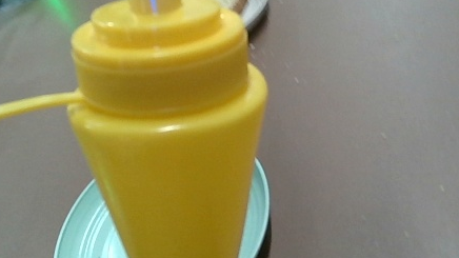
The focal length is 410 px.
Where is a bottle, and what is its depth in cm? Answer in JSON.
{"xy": [165, 119], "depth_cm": 8.0}
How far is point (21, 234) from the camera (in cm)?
42.7
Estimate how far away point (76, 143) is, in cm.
50.0
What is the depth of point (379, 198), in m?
0.312
